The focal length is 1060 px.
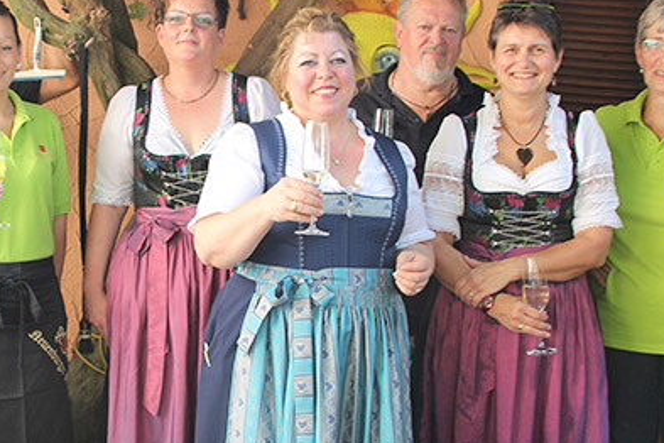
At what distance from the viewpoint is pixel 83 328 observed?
3955mm

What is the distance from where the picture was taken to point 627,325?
3637mm

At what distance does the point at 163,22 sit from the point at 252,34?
1.32 m

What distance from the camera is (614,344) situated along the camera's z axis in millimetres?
3656

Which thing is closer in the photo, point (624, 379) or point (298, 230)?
point (298, 230)

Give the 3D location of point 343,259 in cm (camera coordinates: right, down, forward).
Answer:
(3, 10, 290)

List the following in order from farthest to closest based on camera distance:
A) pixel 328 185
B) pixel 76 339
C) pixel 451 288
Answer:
1. pixel 76 339
2. pixel 451 288
3. pixel 328 185

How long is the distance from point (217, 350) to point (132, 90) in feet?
3.70

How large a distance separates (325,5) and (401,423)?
2.47m

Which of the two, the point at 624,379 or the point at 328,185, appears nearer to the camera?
the point at 328,185

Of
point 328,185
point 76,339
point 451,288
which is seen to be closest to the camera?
point 328,185

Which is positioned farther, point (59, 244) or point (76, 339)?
point (76, 339)

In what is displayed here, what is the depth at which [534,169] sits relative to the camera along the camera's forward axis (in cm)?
337

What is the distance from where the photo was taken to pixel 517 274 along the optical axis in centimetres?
330

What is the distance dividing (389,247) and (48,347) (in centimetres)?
124

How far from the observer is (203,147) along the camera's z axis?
3.51 meters

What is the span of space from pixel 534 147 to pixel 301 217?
1.08 meters

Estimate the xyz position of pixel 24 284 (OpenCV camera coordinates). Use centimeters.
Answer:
(-101, 21, 339)

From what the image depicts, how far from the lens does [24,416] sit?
341 cm

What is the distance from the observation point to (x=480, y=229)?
340 centimetres

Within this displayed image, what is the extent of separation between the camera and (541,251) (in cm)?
336

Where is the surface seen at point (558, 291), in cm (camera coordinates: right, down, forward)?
(69, 22, 340)

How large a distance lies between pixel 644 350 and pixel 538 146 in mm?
792
